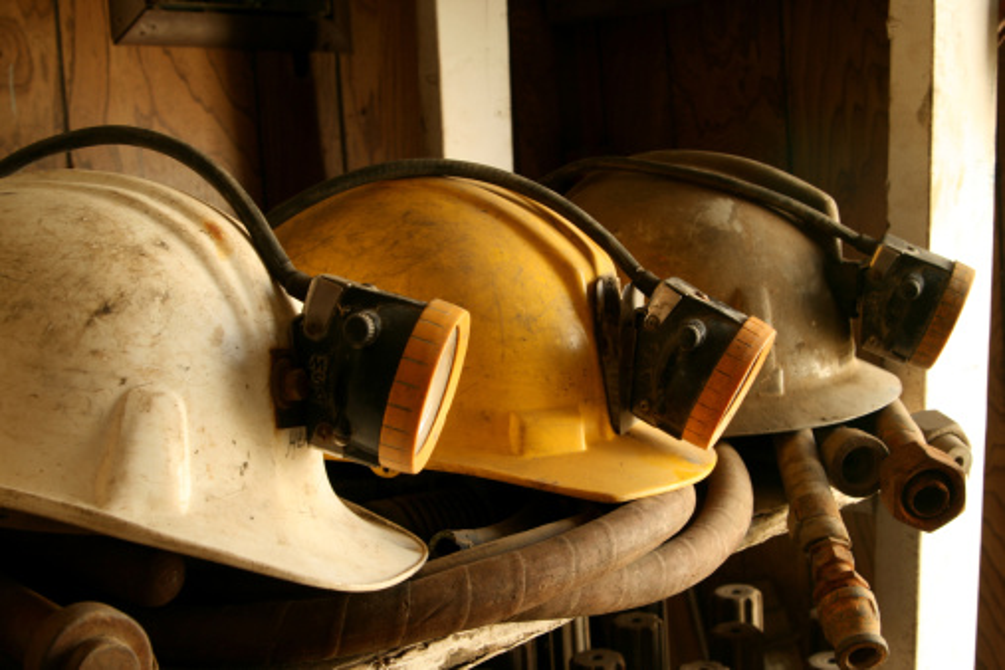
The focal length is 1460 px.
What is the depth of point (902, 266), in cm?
80.8
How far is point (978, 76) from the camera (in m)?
0.993
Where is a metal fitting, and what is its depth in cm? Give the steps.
Pixel: (916, 474)
Edge pixels: (885, 407), (942, 526)
Size in pixels = sqrt((942 - 885)^2 + (526 - 407)^2) = 132 px
True size: about 6.8 cm
Depth = focal length * true size / size in pixels = 1460 * 6.8 / 132 = 75.2 cm
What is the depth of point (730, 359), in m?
0.660
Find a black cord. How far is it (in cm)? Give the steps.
Pixel: (474, 175)
Edge pixels: (272, 211), (657, 278)
Size in pixels = sqrt((657 - 272)^2 + (278 - 211)^2) = 391 px
True size: about 19.8 cm
Depth = focal length * true size / size in pixels = 1460 * 19.8 / 391 = 73.9 cm
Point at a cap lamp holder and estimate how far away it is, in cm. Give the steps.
Pixel: (371, 373)
Edge pixels: (274, 373), (458, 373)
Size in pixels = 458 - 274 = 184 px
True size: about 7.3 cm
Depth = focal length * true size / size in pixels = 1460 * 7.3 / 184 = 57.9 cm
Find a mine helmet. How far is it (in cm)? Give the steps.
Pixel: (510, 332)
Edge pixels: (371, 185), (649, 494)
Size in pixels = sqrt((649 - 371)^2 + (494 - 185)^2) = 416 px
True size: about 20.6 cm
Depth = focal length * true size / size in pixels = 1460 * 20.6 / 416 = 72.3 cm
